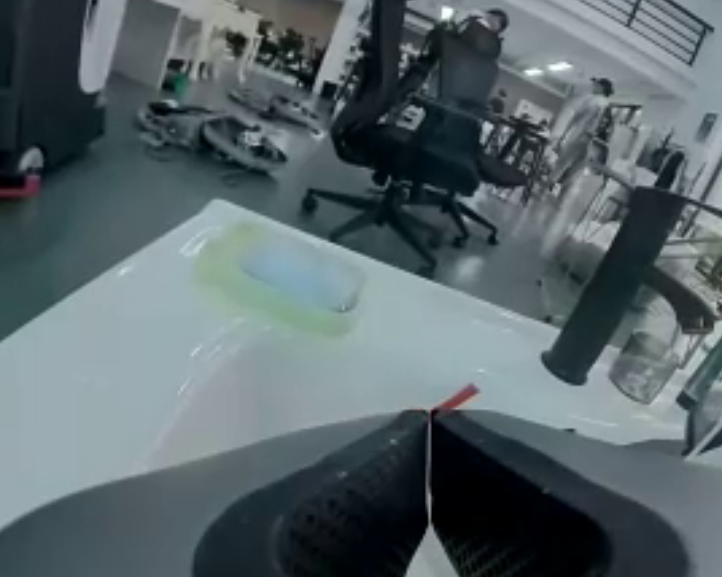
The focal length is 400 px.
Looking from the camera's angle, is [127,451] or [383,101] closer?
[127,451]

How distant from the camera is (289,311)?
28.1cm

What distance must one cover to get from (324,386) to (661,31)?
23.507ft

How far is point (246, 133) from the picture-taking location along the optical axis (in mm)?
1809

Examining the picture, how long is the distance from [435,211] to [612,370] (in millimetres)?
2005

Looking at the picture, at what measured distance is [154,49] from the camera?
2.459m

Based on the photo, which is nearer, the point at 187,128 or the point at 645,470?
the point at 645,470

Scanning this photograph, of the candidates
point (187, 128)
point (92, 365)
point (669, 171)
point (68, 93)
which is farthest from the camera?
point (669, 171)

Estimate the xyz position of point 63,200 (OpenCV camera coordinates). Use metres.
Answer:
(-0.899, -0.225, 1.090)

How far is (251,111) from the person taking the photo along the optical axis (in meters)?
2.991

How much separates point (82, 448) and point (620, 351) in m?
0.415

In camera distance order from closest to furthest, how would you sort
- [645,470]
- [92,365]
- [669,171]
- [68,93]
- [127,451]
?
[645,470] → [127,451] → [92,365] → [68,93] → [669,171]

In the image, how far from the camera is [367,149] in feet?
4.647

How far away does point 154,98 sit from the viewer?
7.491 feet

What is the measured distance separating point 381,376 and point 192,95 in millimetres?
3167

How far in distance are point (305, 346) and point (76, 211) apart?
3.798ft

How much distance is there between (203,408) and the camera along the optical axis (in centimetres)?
21.0

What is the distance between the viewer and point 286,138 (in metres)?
2.582

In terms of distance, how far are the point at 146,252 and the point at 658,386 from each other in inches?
17.87

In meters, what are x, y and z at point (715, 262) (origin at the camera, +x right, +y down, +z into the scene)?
(4.062, -0.131, 3.669)

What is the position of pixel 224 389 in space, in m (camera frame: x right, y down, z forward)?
(-0.076, 0.057, 0.229)

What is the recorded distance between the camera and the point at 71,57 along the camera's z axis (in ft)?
3.257

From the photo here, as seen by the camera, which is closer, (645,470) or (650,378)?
(645,470)
